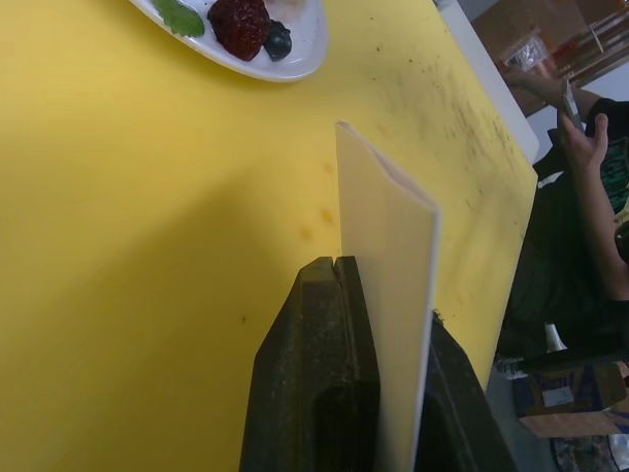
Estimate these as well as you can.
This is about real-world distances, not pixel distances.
Length of the straight line joining the point at (452,141) and the point at (254,65)? 18.6 cm
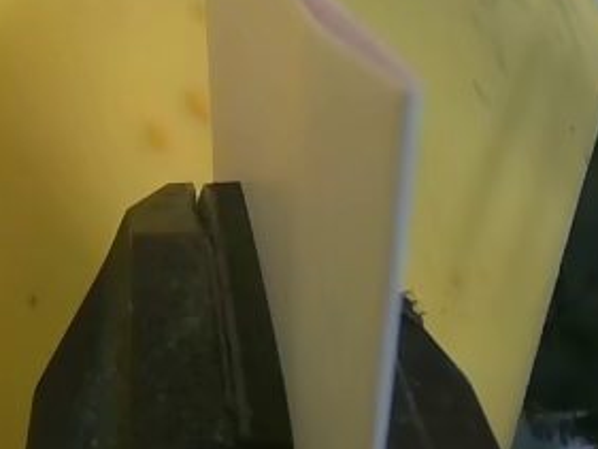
Length of the straight line joining the point at (471,28) and the point at (456,267)? 10.5 cm
